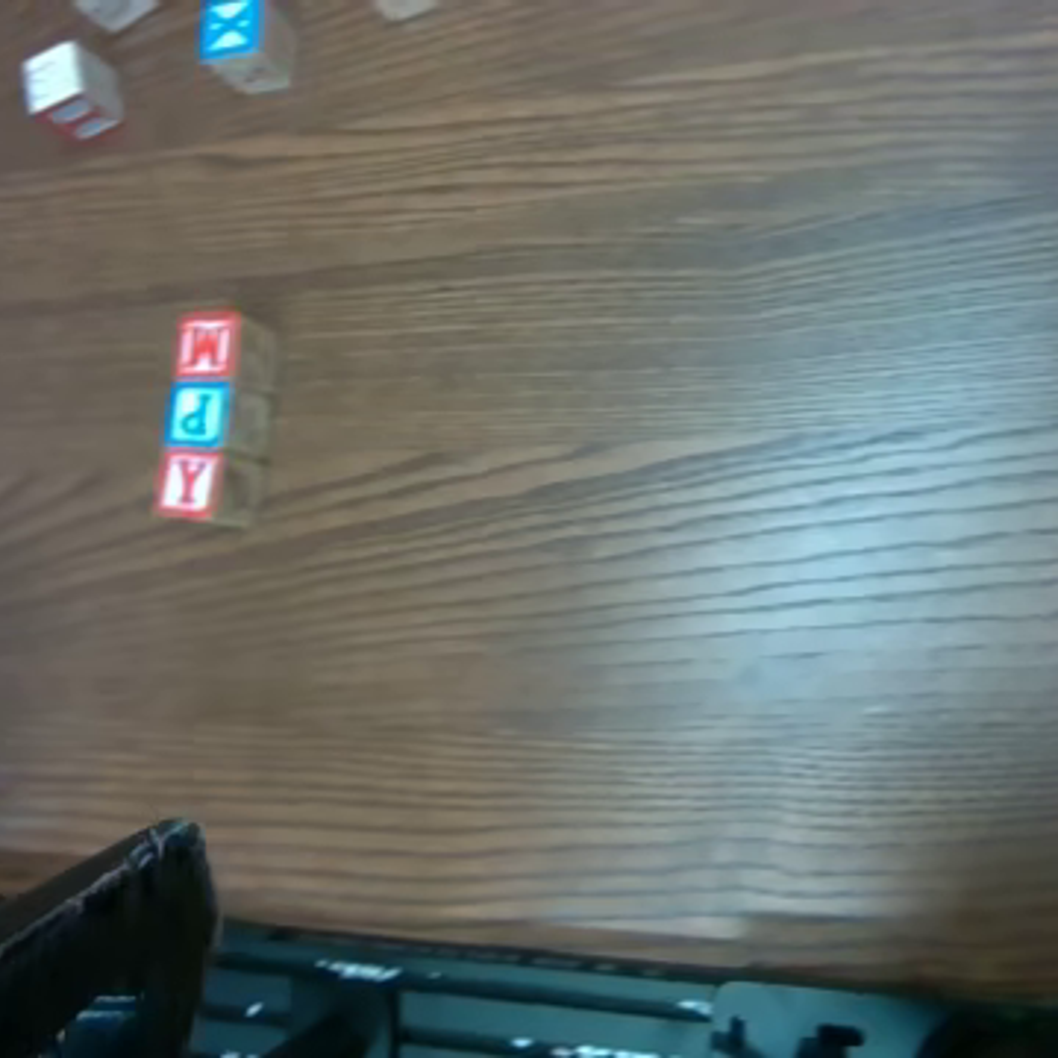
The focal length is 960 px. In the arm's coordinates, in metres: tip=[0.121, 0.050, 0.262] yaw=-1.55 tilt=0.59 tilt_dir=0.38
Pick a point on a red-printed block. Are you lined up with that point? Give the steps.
Red-printed block: at (210, 489)
Going straight down, the gripper lands at: (836, 700)
Error right in the image ≈ -0.264 m
Error up in the image ≈ 0.086 m
Image right, in the arm's axes = (cos(yaw), sin(yaw)) = (cos(-1.55), sin(-1.55)) = (0.021, -1.000)
Image up, in the arm's axes = (-sin(yaw), cos(yaw)) = (1.000, 0.021)
Move = error right × image right + error up × image up = -0.264 × (0.021, -1.000) + 0.086 × (1.000, 0.021) = (0.080, 0.266) m
Target = tip + move = (0.121, 0.050) + (0.080, 0.266) = (0.201, 0.316) m
Length of the move = √(0.080² + 0.266²) = 0.278 m
Lined up (within 0.02 m)? 0.278 ≥ 0.02, so no
